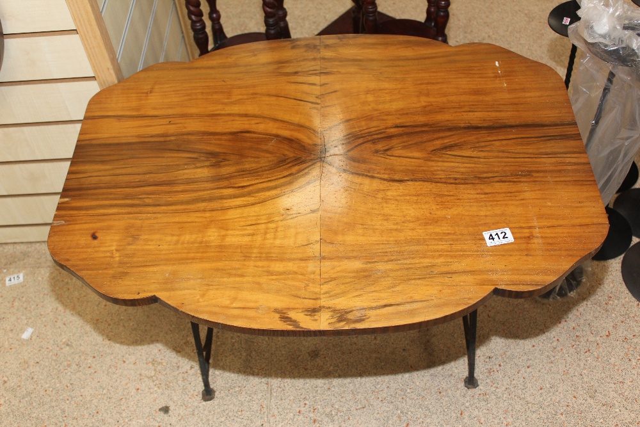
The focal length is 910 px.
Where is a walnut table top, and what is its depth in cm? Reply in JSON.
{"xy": [329, 185], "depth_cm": 147.5}
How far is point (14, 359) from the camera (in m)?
1.849
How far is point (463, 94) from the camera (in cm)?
159.5
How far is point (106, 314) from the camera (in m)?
1.909
